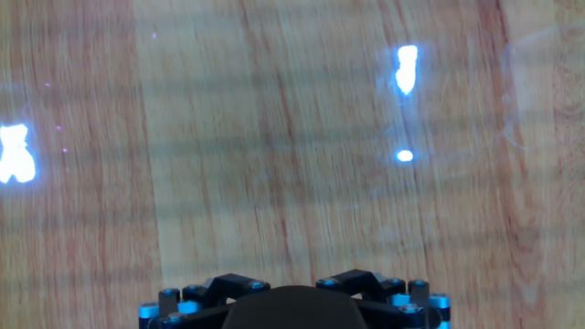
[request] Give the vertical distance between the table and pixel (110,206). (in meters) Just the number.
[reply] 0.000
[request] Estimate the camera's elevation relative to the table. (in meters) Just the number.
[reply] 0.276
